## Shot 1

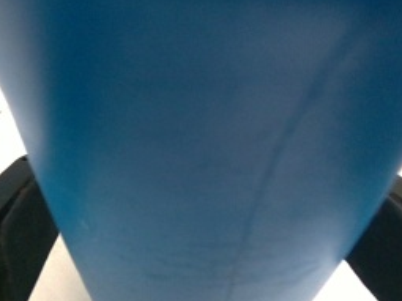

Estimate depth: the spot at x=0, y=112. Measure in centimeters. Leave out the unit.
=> 20.6
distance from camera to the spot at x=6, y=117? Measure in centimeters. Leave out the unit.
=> 20.3
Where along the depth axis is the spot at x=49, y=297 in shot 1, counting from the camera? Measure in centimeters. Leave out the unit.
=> 14.2
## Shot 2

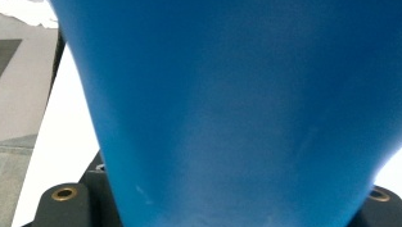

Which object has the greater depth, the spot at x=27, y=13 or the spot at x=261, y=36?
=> spot at x=27, y=13
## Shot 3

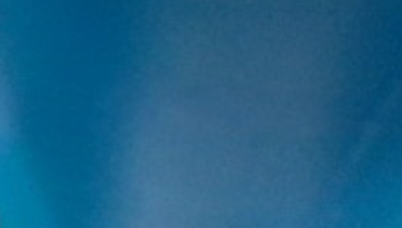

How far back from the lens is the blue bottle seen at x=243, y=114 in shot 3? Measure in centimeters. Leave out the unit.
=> 4.0
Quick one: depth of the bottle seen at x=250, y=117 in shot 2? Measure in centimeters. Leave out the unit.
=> 4.3
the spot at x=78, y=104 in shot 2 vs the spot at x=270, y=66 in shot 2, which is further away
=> spot at x=78, y=104 in shot 2
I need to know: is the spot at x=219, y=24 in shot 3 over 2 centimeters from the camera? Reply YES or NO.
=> YES
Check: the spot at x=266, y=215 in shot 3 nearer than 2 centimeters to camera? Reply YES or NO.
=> NO
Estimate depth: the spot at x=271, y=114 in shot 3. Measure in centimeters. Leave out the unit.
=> 4.1
